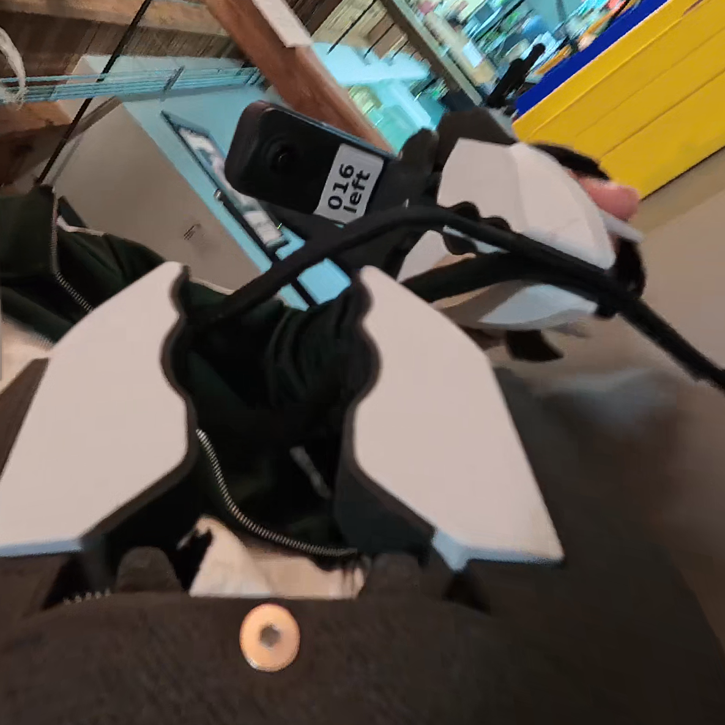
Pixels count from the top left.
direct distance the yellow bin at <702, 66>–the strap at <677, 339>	0.363 metres.
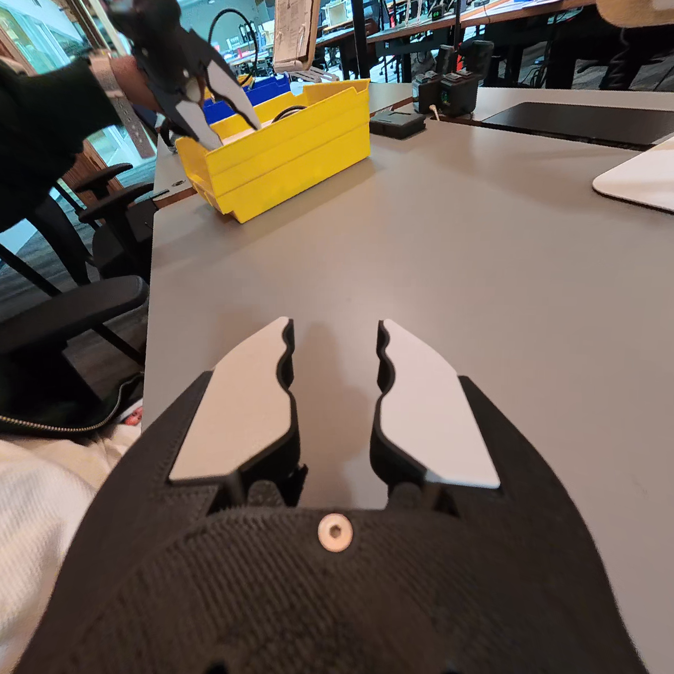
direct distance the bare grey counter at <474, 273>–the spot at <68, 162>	0.545 metres.
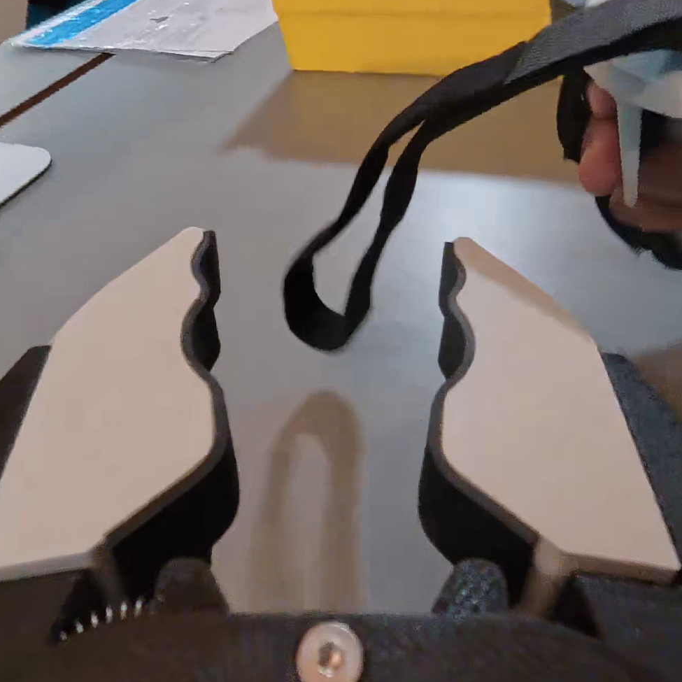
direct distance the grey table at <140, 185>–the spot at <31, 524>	0.348 metres.
